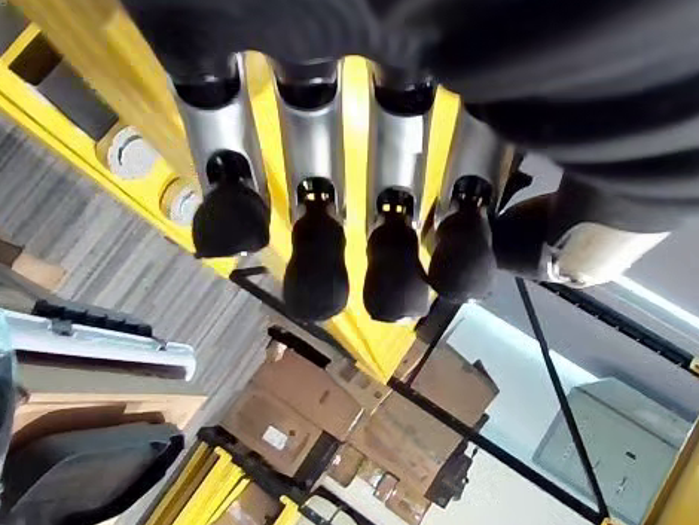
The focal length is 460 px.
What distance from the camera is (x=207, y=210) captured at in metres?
0.107

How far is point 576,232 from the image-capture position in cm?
9.0

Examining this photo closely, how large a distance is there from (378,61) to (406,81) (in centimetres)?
1.8

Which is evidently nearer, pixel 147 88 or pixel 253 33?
pixel 253 33

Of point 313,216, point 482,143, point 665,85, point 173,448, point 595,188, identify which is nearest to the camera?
point 665,85

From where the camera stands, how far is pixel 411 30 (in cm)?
6.1

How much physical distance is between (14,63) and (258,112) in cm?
50.1

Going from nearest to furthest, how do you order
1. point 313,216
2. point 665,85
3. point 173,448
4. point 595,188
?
point 665,85, point 595,188, point 313,216, point 173,448

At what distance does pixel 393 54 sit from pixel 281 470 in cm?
215.9

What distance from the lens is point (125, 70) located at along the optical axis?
134 mm

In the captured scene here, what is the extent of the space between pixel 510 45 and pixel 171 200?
2.749ft

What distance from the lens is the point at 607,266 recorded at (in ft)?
0.303

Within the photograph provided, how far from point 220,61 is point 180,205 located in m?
0.796

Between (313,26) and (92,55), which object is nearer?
(313,26)

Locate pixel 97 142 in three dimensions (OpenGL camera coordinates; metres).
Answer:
(-0.332, 0.156, -0.654)

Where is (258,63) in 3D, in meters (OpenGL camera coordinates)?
(-0.026, 0.055, -0.140)

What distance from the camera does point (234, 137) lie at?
106 millimetres

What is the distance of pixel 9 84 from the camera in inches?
20.67

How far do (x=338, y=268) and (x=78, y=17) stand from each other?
87 mm

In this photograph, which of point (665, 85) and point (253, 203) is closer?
point (665, 85)

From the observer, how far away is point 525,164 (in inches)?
53.68

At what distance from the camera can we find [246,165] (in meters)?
0.112

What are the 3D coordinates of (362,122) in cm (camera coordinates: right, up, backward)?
(0.5, 5.3, -18.8)
